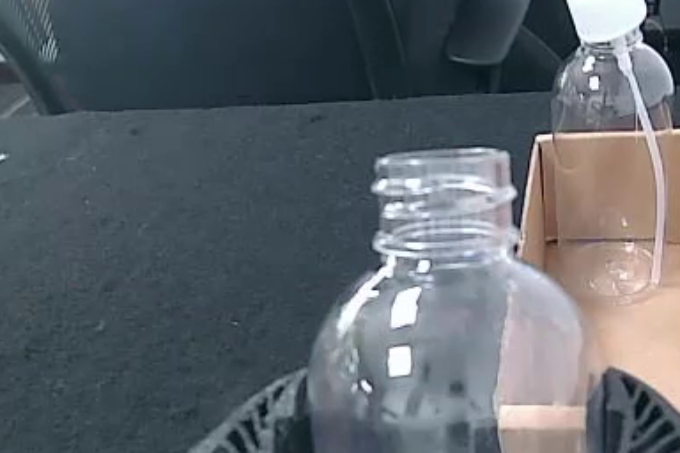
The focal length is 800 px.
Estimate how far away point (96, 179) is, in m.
0.481
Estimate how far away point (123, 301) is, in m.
0.378
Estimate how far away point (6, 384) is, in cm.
34.2
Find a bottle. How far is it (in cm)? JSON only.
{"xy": [615, 82], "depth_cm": 27.6}
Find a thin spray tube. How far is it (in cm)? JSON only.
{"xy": [618, 43], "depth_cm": 27.0}
